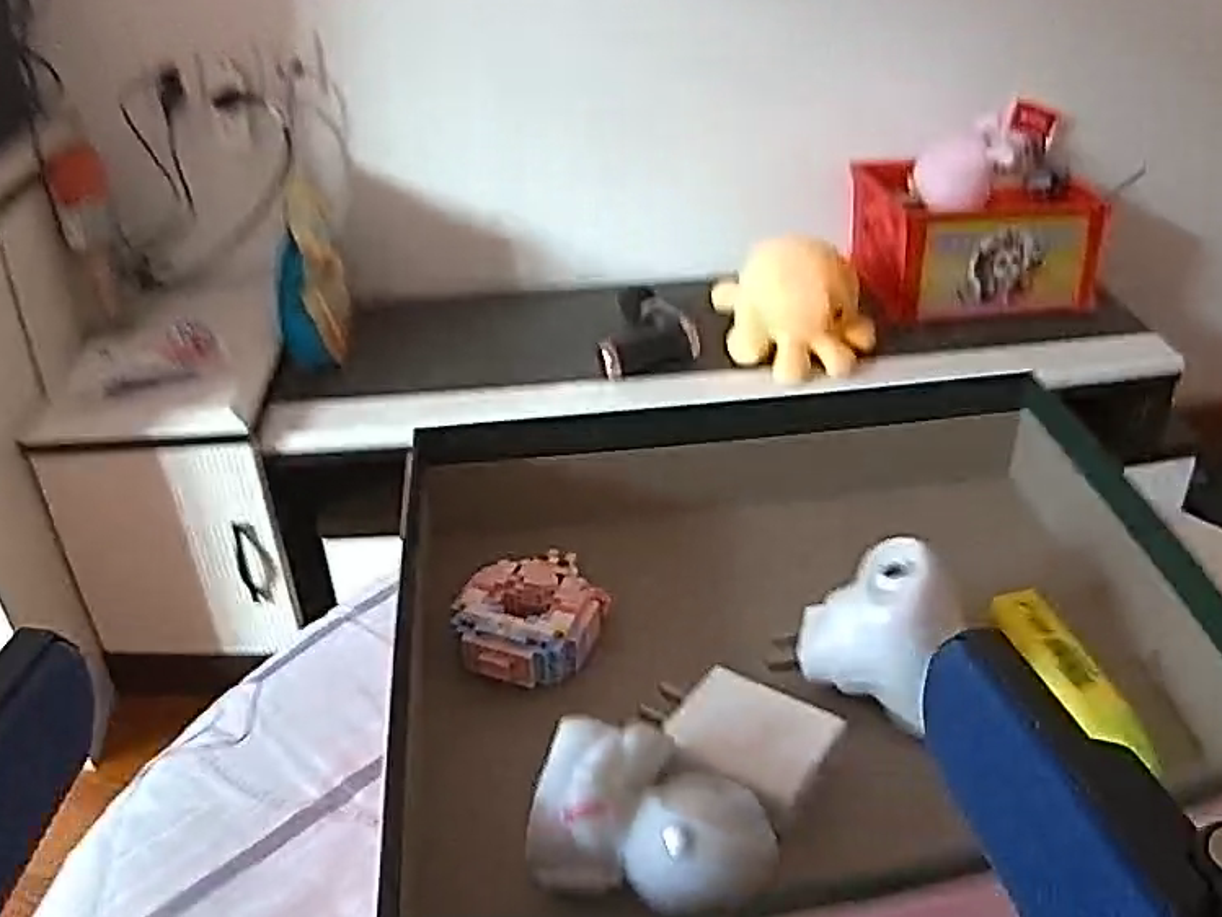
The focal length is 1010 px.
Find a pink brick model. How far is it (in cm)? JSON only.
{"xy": [531, 619], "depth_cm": 35.3}
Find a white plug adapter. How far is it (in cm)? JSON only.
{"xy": [883, 635], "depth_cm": 29.8}
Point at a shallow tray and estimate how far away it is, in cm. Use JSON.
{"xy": [1136, 529], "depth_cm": 32.6}
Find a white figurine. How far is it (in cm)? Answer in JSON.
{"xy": [646, 823], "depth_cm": 24.9}
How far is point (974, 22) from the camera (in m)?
1.30
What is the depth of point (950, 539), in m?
0.40
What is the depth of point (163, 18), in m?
1.28
